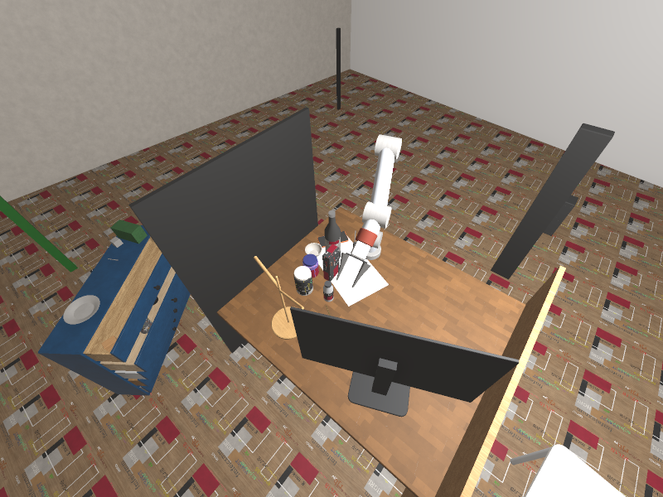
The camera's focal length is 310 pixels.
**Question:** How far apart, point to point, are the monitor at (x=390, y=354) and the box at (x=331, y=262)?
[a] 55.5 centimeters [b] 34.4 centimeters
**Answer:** [a]

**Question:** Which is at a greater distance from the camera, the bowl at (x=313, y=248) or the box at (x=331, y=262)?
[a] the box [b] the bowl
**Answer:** [b]

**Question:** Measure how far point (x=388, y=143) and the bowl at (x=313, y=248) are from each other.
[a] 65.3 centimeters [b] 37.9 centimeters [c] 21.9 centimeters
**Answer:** [a]

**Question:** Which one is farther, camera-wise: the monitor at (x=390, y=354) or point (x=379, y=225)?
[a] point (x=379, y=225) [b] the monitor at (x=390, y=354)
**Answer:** [a]

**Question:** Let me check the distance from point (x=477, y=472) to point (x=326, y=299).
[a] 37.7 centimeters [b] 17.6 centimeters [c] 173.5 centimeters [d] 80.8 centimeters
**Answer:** [d]

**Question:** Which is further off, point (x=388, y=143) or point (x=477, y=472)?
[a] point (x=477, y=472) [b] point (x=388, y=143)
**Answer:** [b]

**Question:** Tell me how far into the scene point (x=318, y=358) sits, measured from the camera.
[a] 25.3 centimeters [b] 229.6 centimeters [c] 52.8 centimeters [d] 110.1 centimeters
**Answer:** [d]

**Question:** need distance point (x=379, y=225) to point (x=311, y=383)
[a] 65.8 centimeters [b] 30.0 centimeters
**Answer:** [a]

